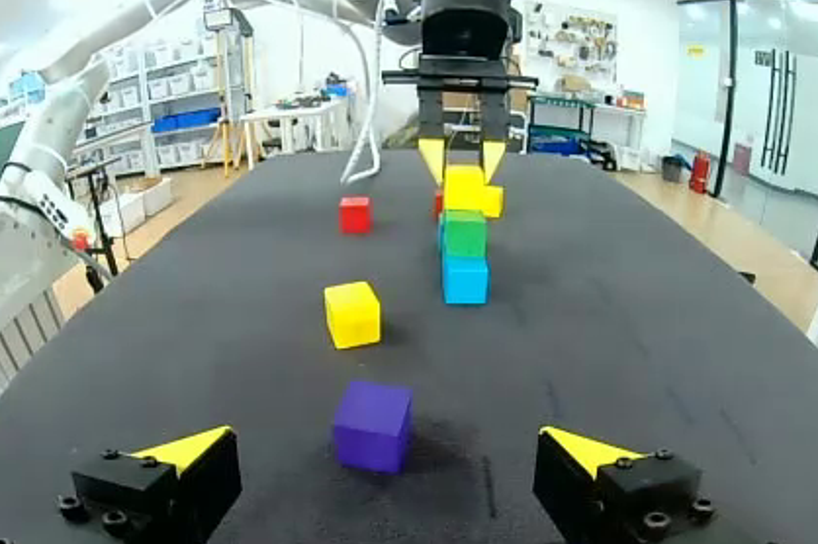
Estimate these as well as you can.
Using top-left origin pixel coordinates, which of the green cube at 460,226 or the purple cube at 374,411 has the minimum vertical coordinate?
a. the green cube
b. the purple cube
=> a
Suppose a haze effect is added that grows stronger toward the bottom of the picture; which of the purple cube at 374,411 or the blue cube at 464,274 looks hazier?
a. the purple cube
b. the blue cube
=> a
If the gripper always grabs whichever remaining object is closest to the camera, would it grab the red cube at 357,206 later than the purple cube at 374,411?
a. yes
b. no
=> a
